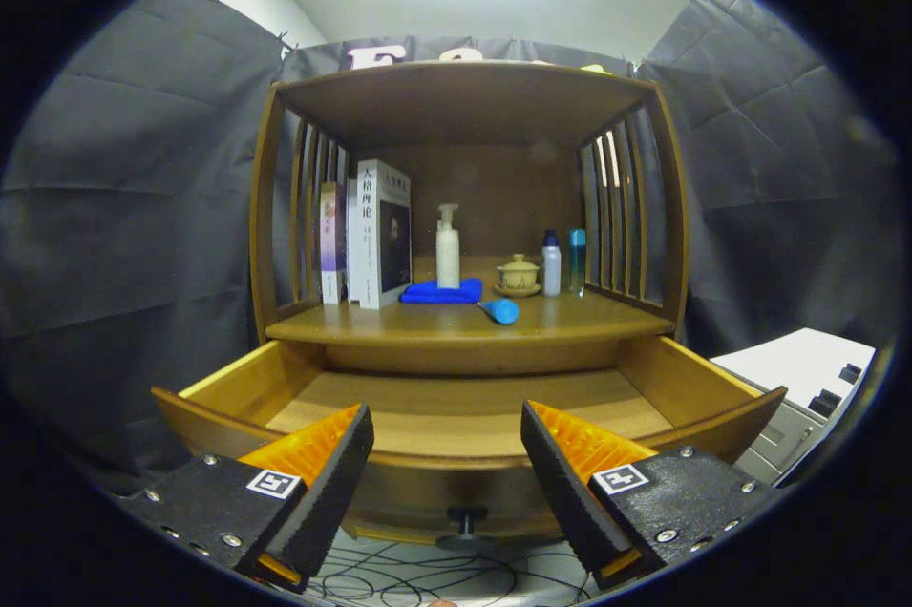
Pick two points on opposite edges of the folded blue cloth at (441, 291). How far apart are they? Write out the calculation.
Physical size ~ 13.1 cm
Endpoints: (406, 291), (481, 291)
Size in the image = 481 - 406 = 75 px
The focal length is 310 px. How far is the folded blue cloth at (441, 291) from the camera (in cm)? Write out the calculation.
Distance from the camera = focal length * physical size / size in the image = 310 * 13.1 / 75 = 54.1 cm
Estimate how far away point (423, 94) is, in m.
0.389
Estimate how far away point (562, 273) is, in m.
0.622
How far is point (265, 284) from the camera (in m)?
0.351
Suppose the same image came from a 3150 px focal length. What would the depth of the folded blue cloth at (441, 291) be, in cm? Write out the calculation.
Distance from the camera = focal length * physical size / size in the image = 3150 * 13.1 / 75 = 550.2 cm
